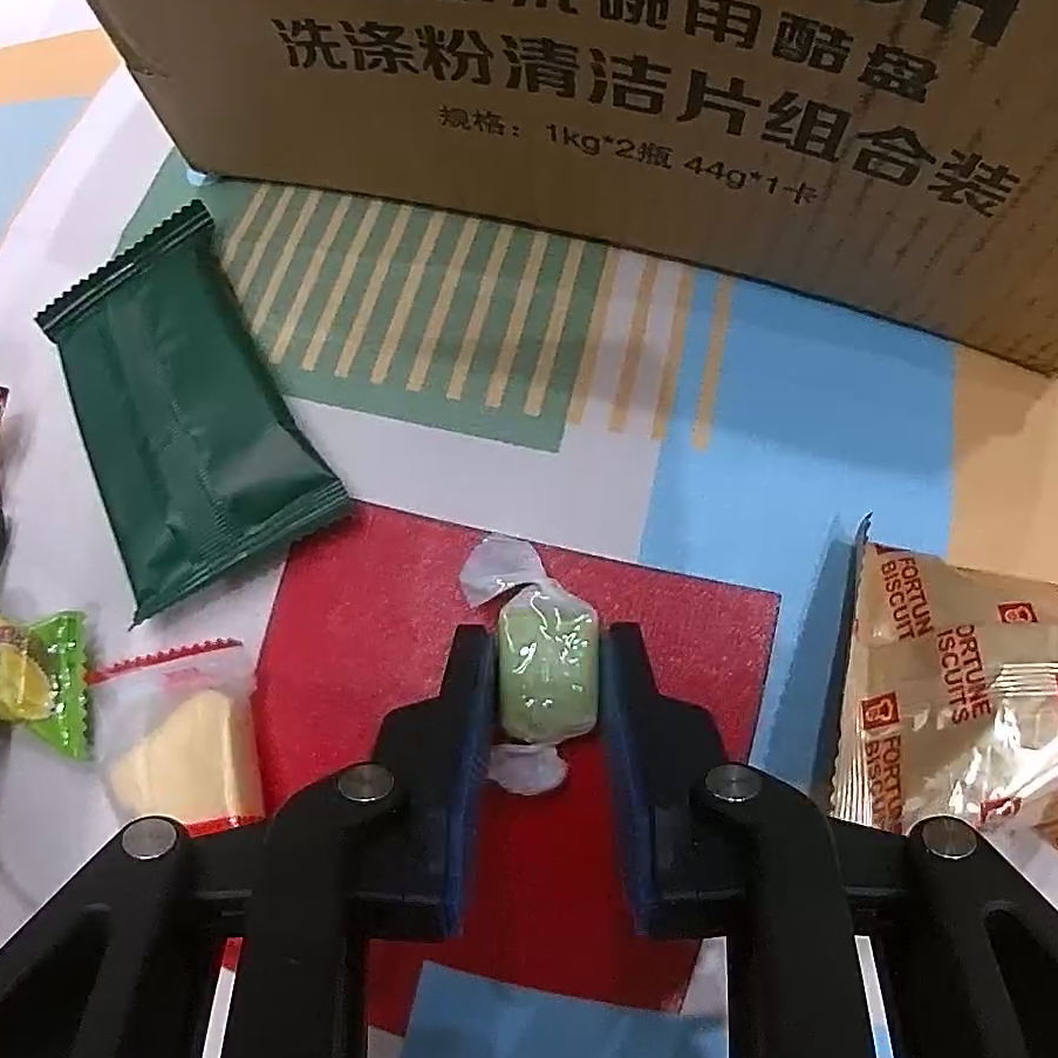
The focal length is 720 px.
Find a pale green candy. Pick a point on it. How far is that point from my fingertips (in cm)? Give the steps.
Where the fingertips would meet: at (552, 649), depth ≈ 12.9 cm
Pale green candy: at (545, 629), depth ≈ 11.9 cm
Ahead = object depth - fingertip depth = 11.9 - 12.9 = -1.0 cm
Right of the fingertips ≈ -0.1 cm
Down from the fingertips ≈ -0.6 cm
Total distance = √(ahead² + right² + down²) = √((-1.0)² + (-0.1)² + (-0.6)²) = 1.2 cm
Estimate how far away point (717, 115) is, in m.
0.108
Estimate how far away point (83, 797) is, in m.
0.123
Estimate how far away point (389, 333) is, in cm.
15.6
